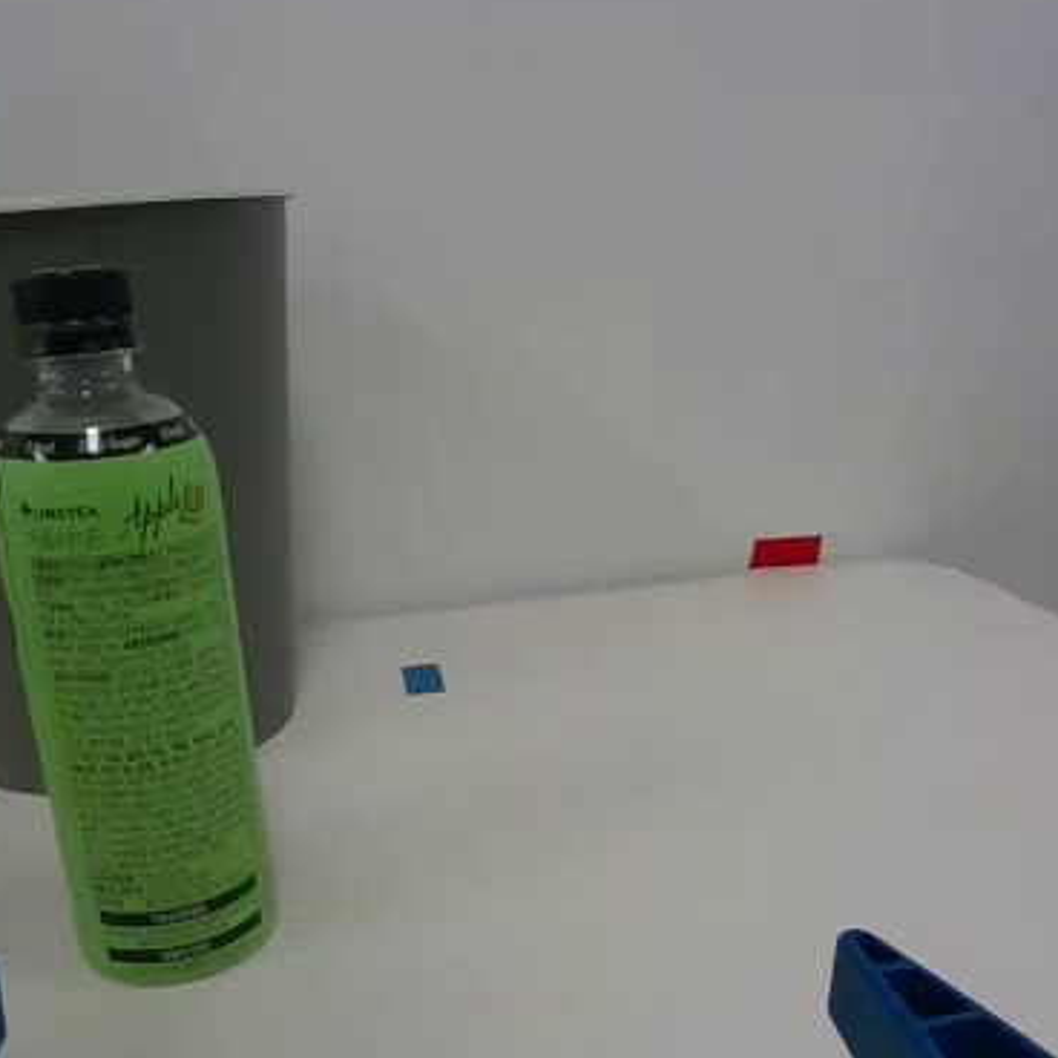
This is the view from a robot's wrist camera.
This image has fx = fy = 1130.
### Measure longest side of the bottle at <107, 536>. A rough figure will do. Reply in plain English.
8 inches.

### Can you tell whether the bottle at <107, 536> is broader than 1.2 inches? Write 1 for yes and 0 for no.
1

